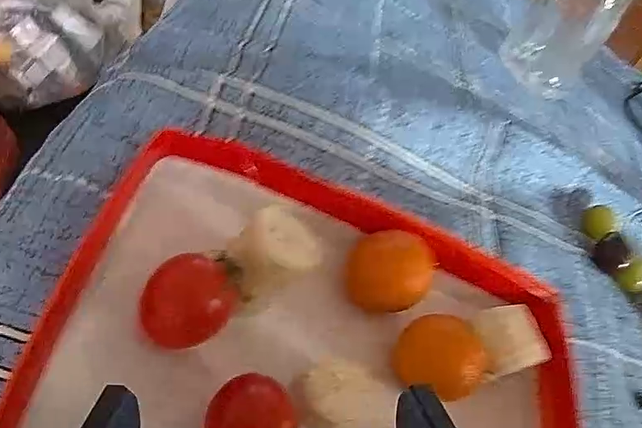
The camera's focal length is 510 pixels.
the red tomato near [189, 296] camera range	15.6 centimetres
range the red tomato near [189, 296] to the blue plaid cloth near [367, 58]	24.6 centimetres
measured depth of the blue plaid cloth	32.6 centimetres
